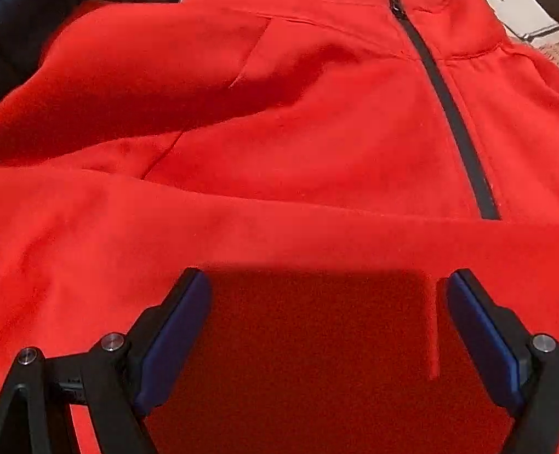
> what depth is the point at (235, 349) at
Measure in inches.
Looks like 4.4 inches.
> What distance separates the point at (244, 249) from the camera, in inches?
Approximately 4.8 inches.
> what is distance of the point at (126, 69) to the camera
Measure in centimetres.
11.2 centimetres or so.
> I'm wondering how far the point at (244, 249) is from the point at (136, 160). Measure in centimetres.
Just about 6.4 centimetres.
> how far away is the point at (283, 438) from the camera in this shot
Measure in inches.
3.9 inches.
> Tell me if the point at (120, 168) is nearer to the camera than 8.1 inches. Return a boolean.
true
